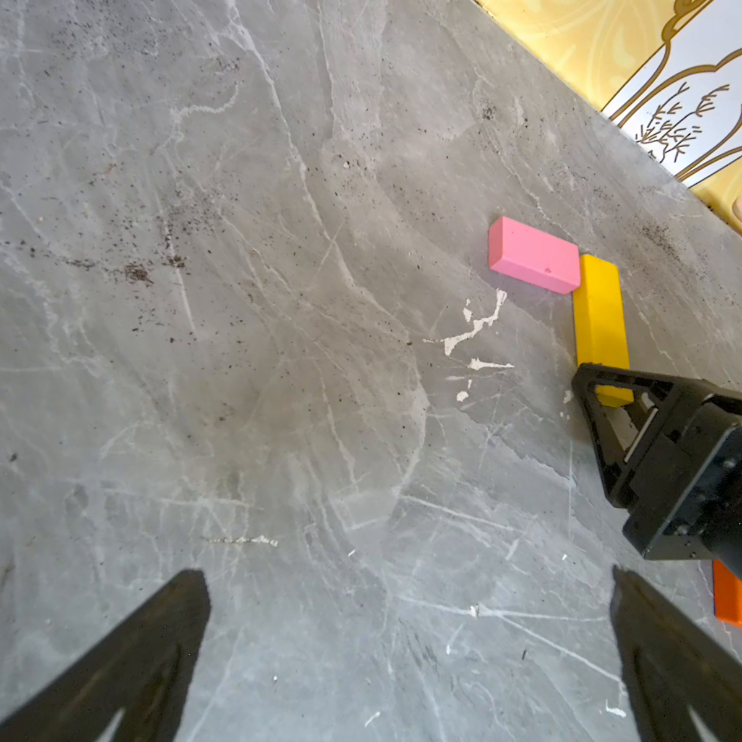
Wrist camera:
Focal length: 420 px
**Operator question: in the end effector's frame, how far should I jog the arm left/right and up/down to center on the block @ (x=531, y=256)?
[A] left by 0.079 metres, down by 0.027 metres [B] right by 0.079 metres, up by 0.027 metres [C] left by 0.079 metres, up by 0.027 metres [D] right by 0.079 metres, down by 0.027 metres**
B

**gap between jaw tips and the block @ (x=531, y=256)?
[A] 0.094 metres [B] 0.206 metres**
B

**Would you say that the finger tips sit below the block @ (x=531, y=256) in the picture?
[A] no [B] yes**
B

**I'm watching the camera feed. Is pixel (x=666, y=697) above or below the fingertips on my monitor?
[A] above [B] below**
B

